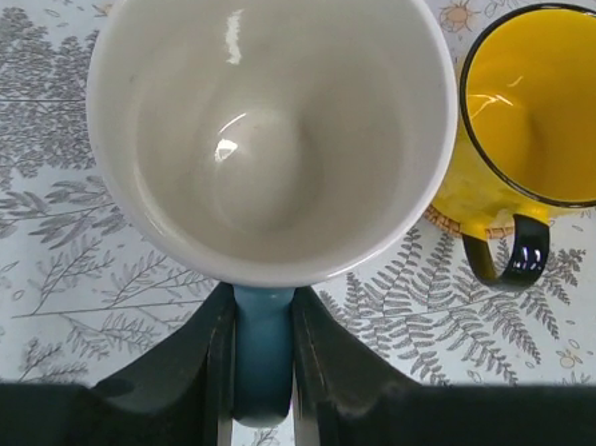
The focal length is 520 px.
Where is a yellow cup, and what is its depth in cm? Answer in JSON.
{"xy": [561, 130], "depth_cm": 27.0}
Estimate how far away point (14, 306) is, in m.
0.27
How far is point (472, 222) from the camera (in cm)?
26.7
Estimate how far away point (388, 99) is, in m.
0.12
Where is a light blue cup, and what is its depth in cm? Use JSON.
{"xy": [270, 100], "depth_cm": 14.4}
